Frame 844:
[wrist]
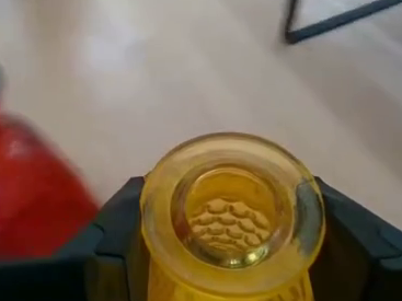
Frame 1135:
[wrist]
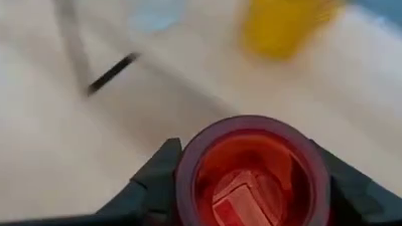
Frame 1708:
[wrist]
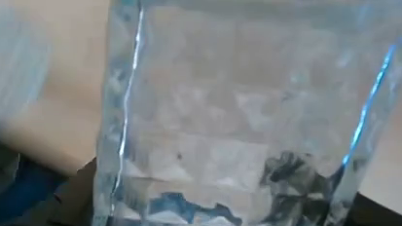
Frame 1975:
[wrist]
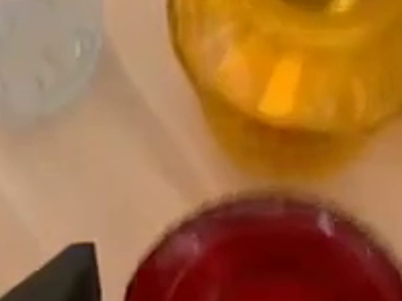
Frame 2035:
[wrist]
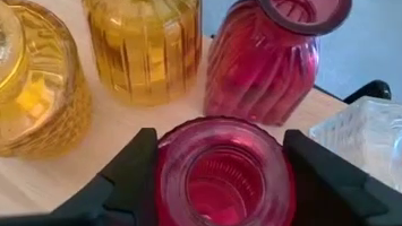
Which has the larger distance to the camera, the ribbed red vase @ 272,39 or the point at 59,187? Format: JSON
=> {"estimate": "point at 59,187"}
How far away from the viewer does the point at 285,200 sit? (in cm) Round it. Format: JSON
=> {"estimate_cm": 9}
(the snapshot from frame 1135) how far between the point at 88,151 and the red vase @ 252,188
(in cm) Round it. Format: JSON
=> {"estimate_cm": 33}
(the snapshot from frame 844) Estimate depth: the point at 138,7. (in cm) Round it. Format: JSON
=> {"estimate_cm": 32}
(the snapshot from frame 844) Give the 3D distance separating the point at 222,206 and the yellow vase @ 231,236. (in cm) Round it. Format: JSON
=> {"estimate_cm": 1}
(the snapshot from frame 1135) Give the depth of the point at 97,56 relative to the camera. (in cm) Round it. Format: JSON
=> {"estimate_cm": 45}
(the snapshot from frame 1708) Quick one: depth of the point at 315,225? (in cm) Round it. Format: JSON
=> {"estimate_cm": 7}
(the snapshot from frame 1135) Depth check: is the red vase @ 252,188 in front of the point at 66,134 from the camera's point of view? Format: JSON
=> {"estimate": true}
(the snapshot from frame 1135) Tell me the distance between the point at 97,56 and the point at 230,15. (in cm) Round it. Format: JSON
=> {"estimate_cm": 22}
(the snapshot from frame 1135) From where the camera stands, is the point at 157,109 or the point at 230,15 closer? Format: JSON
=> {"estimate": "point at 230,15"}
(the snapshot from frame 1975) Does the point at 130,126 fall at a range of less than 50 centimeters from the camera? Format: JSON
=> {"estimate": true}
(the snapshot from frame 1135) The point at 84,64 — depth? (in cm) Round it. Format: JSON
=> {"estimate_cm": 44}
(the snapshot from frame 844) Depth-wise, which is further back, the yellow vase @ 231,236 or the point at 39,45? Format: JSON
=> {"estimate": "point at 39,45"}
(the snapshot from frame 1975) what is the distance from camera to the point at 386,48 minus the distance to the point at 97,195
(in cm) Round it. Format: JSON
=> {"estimate_cm": -8}
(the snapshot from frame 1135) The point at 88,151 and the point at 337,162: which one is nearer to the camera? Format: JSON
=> {"estimate": "point at 337,162"}
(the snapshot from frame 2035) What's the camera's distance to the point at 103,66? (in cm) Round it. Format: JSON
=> {"estimate_cm": 18}
